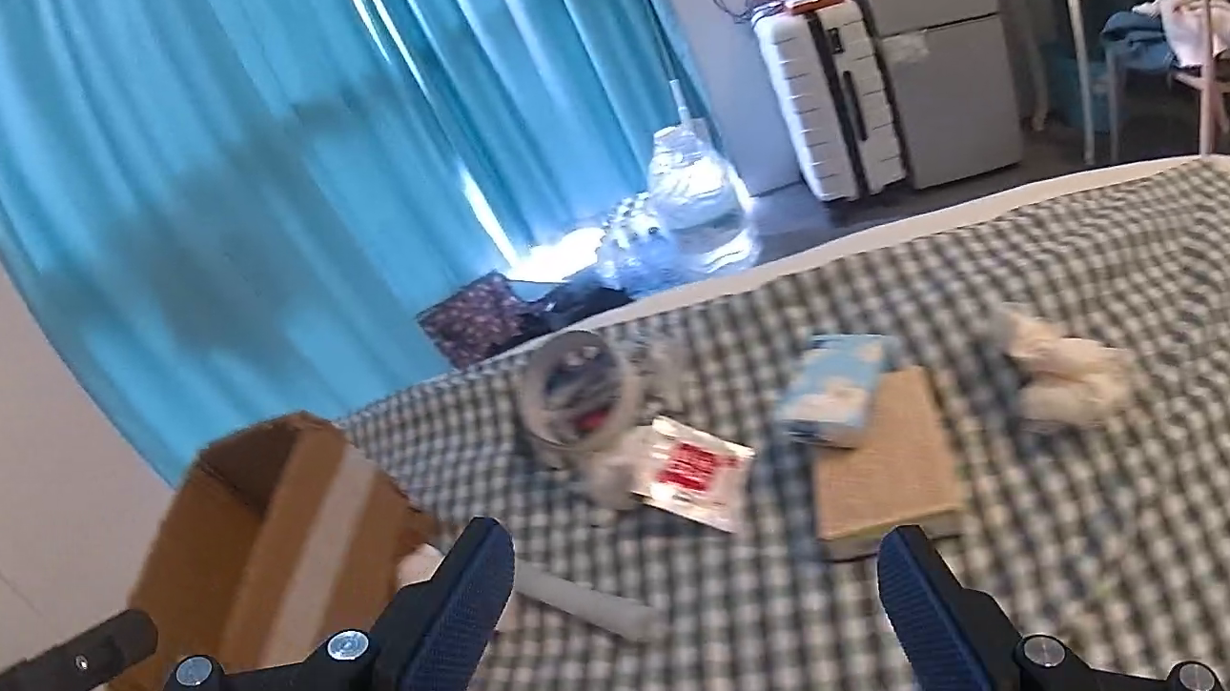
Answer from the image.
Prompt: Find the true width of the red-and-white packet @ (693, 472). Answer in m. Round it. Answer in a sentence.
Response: A gripper closing on the red-and-white packet @ (693, 472) needs an opening of about 0.07 metres.

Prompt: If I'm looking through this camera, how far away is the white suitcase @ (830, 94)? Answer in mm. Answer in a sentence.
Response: The estimated depth of the white suitcase @ (830, 94) from the camera is 1475 millimetres.

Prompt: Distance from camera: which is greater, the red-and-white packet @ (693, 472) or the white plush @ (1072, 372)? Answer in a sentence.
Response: As for the red-and-white packet @ (693, 472) and the white plush @ (1072, 372), the farther away is the red-and-white packet.

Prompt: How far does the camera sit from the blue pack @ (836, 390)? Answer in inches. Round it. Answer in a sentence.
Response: Relative to the camera, the blue pack @ (836, 390) sits at a depth of 13 inches.

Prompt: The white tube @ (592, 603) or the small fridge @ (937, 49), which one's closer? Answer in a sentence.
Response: Of the small fridge @ (937, 49) and the white tube @ (592, 603), nearest the camera position is the white tube.

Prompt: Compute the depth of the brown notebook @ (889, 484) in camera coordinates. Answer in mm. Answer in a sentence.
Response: Relative to the camera, the brown notebook @ (889, 484) sits at a depth of 297 millimetres.

